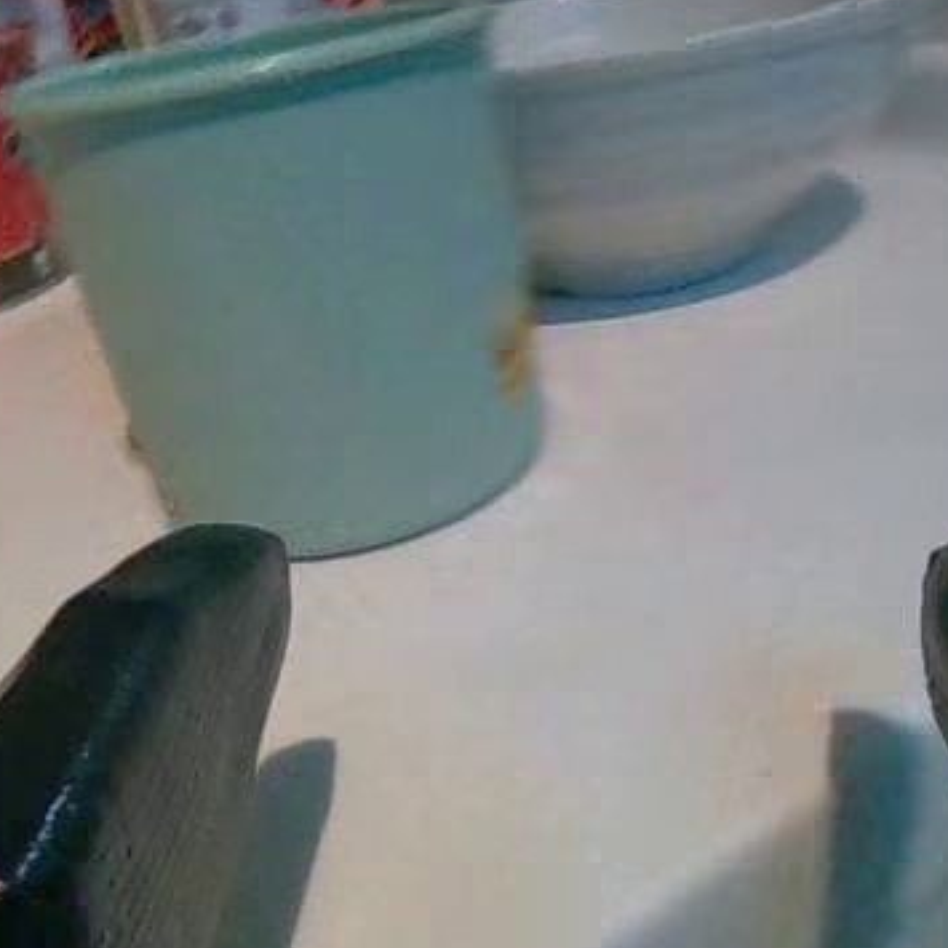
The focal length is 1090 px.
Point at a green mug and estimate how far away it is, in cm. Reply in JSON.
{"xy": [287, 225], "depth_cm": 16.4}
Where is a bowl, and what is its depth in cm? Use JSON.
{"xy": [679, 102], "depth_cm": 22.6}
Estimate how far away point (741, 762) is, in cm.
13.4
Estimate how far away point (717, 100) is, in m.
0.227
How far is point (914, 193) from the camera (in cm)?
32.2
